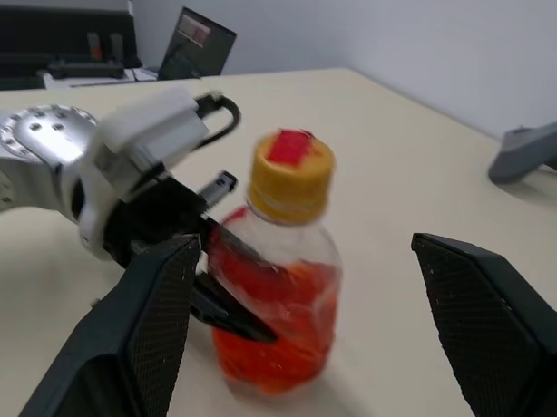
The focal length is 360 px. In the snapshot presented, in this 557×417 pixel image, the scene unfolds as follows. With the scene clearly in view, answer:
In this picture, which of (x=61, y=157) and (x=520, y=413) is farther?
(x=61, y=157)

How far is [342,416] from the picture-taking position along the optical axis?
22.9 cm

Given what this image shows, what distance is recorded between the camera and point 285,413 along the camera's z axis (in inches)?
8.80

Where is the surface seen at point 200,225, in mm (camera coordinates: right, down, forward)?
(-44, 10, 202)

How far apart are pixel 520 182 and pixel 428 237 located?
523 mm

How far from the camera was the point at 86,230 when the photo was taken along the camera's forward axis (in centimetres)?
19.9

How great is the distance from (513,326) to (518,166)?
488 millimetres

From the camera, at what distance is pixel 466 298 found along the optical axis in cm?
7.7

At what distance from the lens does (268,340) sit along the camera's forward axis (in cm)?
17.8

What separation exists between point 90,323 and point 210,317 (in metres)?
0.123

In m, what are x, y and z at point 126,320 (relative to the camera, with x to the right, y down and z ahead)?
(-0.026, 0.019, 0.061)

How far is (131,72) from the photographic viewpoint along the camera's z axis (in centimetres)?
106.3

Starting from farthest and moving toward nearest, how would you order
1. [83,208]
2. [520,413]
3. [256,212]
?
[83,208]
[256,212]
[520,413]

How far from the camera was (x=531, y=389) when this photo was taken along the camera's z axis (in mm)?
61

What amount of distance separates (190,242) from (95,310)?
0.034m

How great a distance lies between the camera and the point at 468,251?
0.264 ft

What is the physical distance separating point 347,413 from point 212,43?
0.883 m

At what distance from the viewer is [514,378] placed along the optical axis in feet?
0.209

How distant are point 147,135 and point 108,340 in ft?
0.355

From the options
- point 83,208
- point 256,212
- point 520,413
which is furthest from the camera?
point 83,208

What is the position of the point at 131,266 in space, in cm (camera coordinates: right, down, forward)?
(-3.1, 1.2, 7.6)

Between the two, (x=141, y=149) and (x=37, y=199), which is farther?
(x=37, y=199)

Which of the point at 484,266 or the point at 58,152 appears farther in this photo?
the point at 58,152
